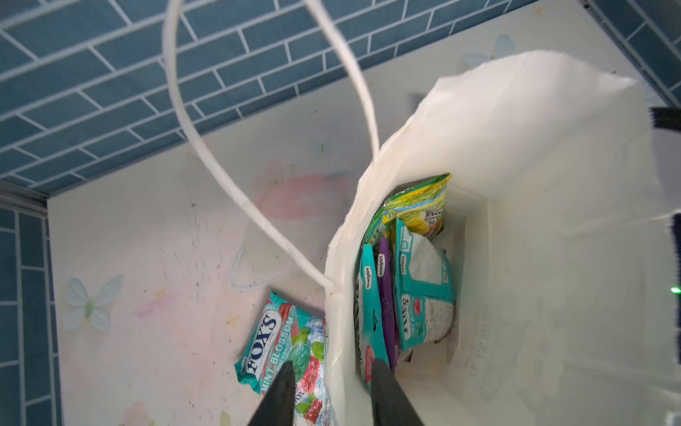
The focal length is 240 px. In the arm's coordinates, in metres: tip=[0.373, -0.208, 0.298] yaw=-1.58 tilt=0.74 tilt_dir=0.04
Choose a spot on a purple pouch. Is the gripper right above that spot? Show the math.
Purple pouch: pixel (384, 263)
Spot straight below the gripper: (332, 350)
Error right in the image ≈ 0.052 m
Error up in the image ≈ 0.061 m
Image right, in the arm's axes = (cos(yaw), sin(yaw)) = (cos(-1.58), sin(-1.58)) = (-0.009, -1.000)
Image up, in the arm's axes = (-sin(yaw), cos(yaw)) = (1.000, -0.009)
Move = error right · image right + error up · image up = 0.052 · (-0.009, -1.000) + 0.061 · (1.000, -0.009) = (0.061, -0.053) m
Goal = tip + move = (0.373, -0.208) + (0.061, -0.053) = (0.434, -0.261) m
Distance to move = √(0.061² + (-0.053)²) = 0.081 m
Lined up (within 0.02 m)? 0.081 ≥ 0.02, so no
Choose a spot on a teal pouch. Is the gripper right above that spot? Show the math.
Teal pouch: pixel (424, 286)
Spot straight below the gripper: (332, 350)
Error right in the image ≈ 0.105 m
Error up in the image ≈ 0.041 m
Image right, in the arm's axes = (cos(yaw), sin(yaw)) = (cos(-1.58), sin(-1.58)) = (-0.009, -1.000)
Image up, in the arm's axes = (-sin(yaw), cos(yaw)) = (1.000, -0.009)
Move = error right · image right + error up · image up = 0.105 · (-0.009, -1.000) + 0.041 · (1.000, -0.009) = (0.040, -0.105) m
Goal = tip + move = (0.373, -0.208) + (0.040, -0.105) = (0.413, -0.313) m
Distance to move = √(0.040² + (-0.105)²) = 0.112 m
Lined up (within 0.02 m)? 0.112 ≥ 0.02, so no
